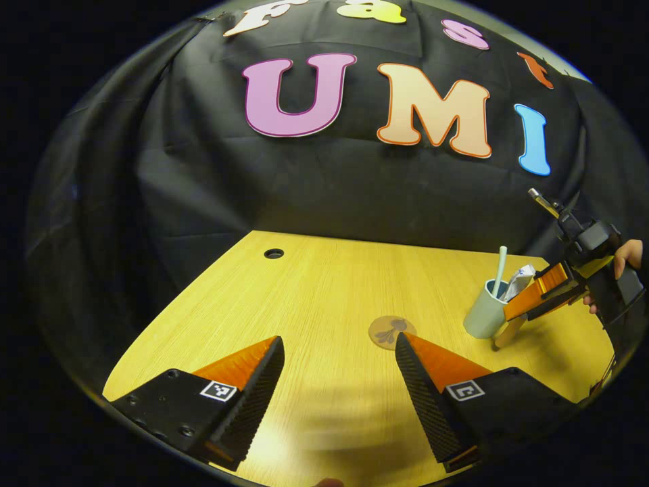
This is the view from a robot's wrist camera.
Input: Between the coaster at pixel (x=393, y=331) and the spot at (x=445, y=301), which is nearer the lens?
Output: the coaster at pixel (x=393, y=331)
Input: The spot at (x=224, y=116) is how far from the camera? (in cm)
Output: ~46.5 centimetres
Input: Tell me if the cup at pixel (x=486, y=310) is farther away than the spot at (x=403, y=89). Write 1 for yes and 0 for no.
Output: 0
Input: which is nearer, the spot at (x=230, y=271) or the spot at (x=270, y=243)
Output: the spot at (x=230, y=271)
Input: does the camera sit more than 63 centimetres from the spot at (x=422, y=284)
Write 1 for yes and 0 for no.
Output: 0
Input: What's the distance from my viewpoint to the spot at (x=368, y=279)? (in cm)
Output: ~48.7 centimetres
